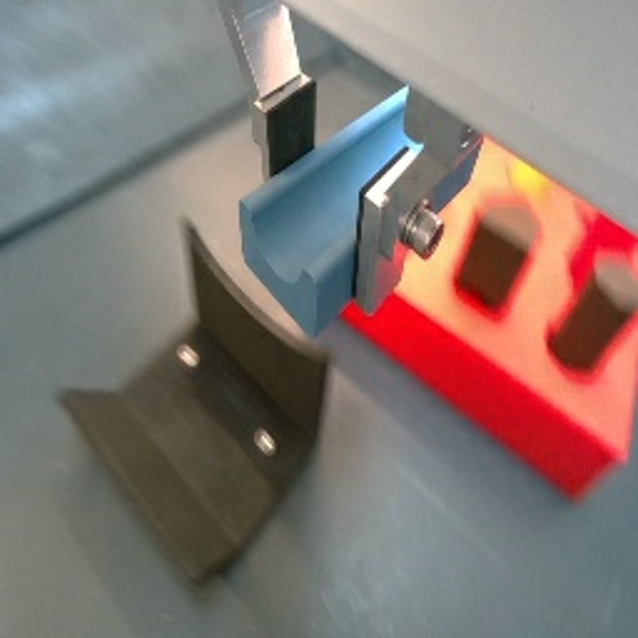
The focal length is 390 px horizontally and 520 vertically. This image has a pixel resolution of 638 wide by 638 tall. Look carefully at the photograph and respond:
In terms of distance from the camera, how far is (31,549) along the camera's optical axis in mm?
215

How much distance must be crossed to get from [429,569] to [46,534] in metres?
0.223

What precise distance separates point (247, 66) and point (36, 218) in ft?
1.002

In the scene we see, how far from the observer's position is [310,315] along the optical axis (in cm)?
13.5

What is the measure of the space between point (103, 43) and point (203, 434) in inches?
12.78

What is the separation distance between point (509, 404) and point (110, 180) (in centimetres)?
38.2

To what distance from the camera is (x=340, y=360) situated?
30.2 cm

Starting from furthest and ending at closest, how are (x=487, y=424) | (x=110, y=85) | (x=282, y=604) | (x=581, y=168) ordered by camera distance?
(x=110, y=85) > (x=487, y=424) > (x=282, y=604) > (x=581, y=168)

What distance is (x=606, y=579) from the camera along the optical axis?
0.237m

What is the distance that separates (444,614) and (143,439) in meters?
0.194

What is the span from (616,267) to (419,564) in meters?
0.178

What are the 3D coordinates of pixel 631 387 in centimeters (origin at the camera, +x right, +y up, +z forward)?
(20.8, -3.3, 25.0)

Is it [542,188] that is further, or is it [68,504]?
[542,188]

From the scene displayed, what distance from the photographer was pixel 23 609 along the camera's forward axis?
20.1 cm

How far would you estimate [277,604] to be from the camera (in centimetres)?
21.3

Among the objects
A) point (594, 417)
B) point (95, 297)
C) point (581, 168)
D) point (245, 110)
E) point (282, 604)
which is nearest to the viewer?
point (581, 168)

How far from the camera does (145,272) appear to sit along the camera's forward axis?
1.078 feet

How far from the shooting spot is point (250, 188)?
0.402 m

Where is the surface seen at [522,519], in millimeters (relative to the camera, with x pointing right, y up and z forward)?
(137, -98, 251)

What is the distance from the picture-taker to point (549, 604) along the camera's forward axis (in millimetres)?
226

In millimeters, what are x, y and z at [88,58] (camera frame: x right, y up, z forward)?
(-217, 190, 375)

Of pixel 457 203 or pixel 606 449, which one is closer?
pixel 606 449
